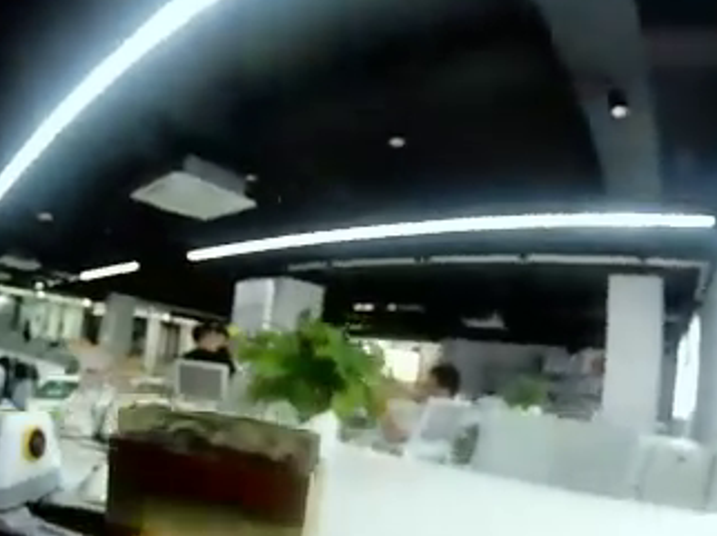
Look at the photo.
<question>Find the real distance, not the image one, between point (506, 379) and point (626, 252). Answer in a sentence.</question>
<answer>In the real scene, point (506, 379) and point (626, 252) are separated by 2.06 metres, point to point.</answer>
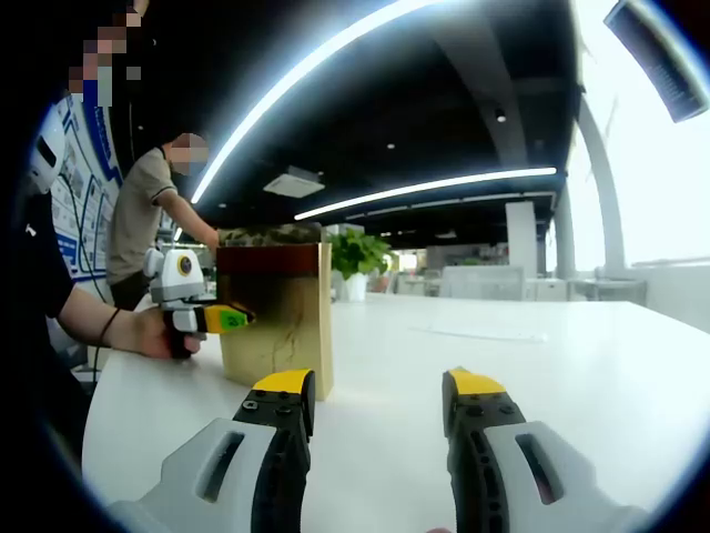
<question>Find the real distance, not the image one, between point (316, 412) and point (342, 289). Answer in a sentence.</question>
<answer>In the real scene, point (316, 412) and point (342, 289) are separated by 0.84 metres, point to point.</answer>
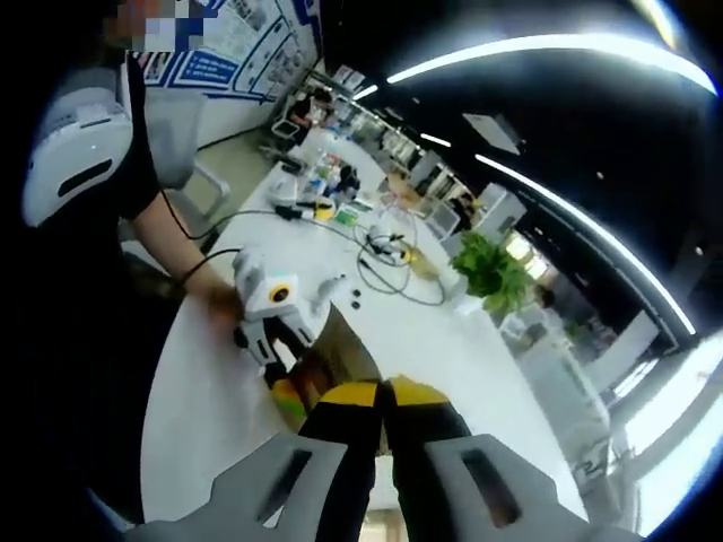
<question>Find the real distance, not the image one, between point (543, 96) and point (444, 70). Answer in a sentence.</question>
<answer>In the real scene, point (543, 96) and point (444, 70) are separated by 1.80 metres, point to point.</answer>
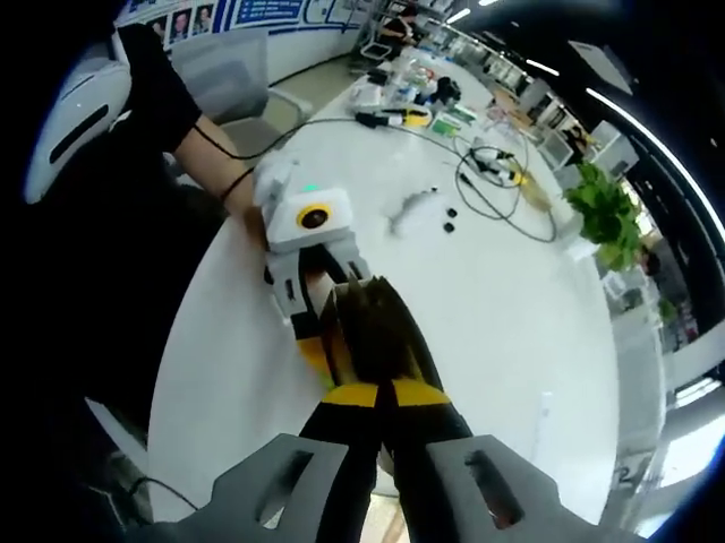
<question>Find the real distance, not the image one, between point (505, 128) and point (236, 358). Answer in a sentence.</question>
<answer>In the real scene, point (505, 128) and point (236, 358) are separated by 1.37 metres, point to point.</answer>
